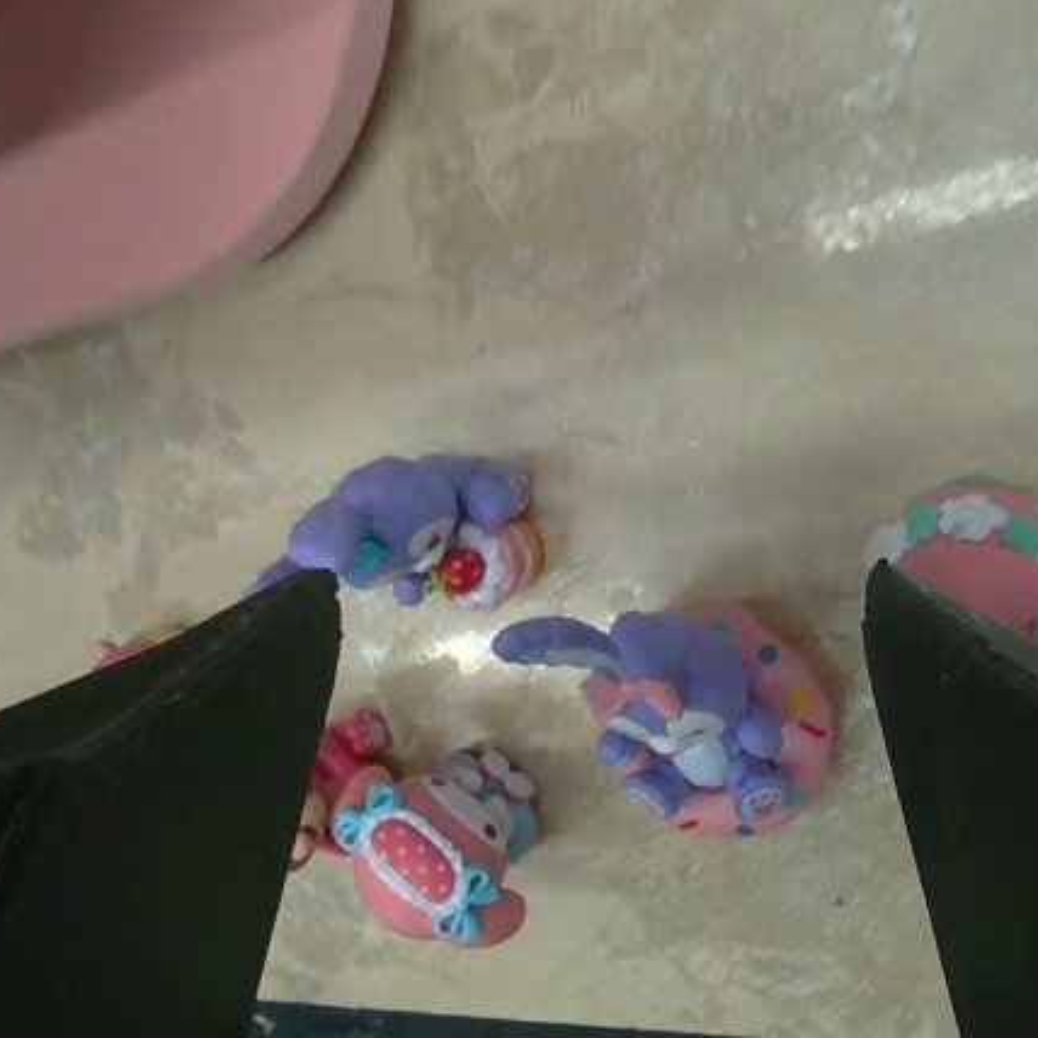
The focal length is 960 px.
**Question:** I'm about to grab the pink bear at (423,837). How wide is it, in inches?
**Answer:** It's about 1.7 in across.

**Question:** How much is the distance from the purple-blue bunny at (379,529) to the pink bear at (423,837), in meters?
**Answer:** 0.081 m

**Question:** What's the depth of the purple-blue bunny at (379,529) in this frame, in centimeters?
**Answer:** 22.8 cm or so.

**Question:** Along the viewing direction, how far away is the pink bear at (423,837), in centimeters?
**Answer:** 24.2 cm, roughly.

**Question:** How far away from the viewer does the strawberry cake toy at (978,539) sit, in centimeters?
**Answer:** Approximately 17.5 cm.

